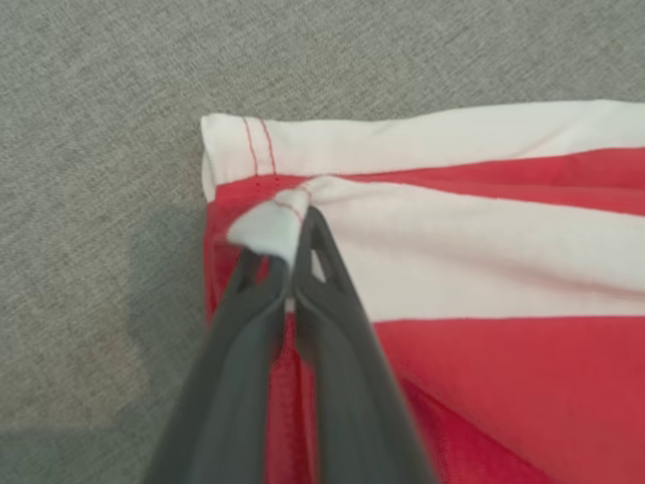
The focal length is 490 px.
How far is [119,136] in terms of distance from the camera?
125 millimetres

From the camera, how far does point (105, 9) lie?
0.131 meters

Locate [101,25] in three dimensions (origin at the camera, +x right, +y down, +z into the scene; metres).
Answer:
(-0.065, -0.064, 0.130)

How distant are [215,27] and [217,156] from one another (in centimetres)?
4.5

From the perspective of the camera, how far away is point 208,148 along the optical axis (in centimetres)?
12.1

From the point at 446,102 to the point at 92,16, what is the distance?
4.35 inches

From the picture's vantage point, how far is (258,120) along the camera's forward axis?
12.5 cm

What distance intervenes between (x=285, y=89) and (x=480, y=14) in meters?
0.073

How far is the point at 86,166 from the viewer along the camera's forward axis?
0.121 meters

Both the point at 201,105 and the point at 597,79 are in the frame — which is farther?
the point at 597,79

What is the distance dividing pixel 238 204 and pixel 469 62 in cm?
8.9

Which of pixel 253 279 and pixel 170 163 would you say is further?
pixel 170 163

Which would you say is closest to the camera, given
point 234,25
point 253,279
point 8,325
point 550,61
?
point 253,279

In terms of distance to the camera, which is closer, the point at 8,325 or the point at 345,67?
the point at 8,325

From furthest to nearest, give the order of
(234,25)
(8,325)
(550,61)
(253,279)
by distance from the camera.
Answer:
(550,61)
(234,25)
(8,325)
(253,279)

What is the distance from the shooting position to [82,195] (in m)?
0.120

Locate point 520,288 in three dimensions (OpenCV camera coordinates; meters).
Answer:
(0.050, 0.011, 0.129)

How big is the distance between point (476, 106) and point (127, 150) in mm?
105

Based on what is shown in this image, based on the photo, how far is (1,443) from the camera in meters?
0.109

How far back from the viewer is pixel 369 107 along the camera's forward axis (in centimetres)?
14.2

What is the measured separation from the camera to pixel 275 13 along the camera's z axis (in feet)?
0.462

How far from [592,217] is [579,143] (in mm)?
32

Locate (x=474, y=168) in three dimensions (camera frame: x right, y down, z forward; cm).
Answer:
(4.4, -2.2, 14.0)
